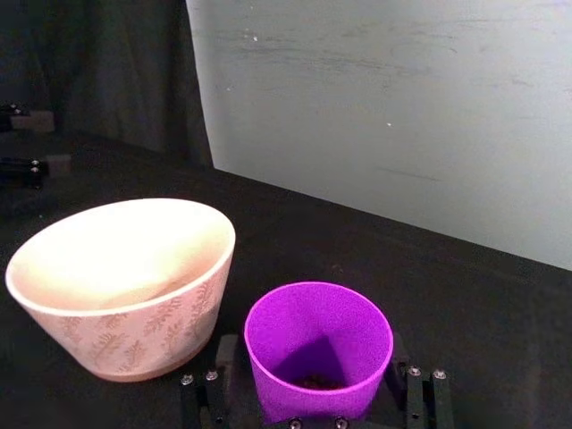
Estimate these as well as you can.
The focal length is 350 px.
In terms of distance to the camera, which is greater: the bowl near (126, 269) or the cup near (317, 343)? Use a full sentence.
Given the bowl near (126, 269) and the cup near (317, 343), the farther one from the lens is the bowl.
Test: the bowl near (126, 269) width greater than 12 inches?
nope
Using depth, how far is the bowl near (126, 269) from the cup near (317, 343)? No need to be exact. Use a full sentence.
The estimated distance from the cup near (317, 343) to the bowl near (126, 269) is 18 centimetres.
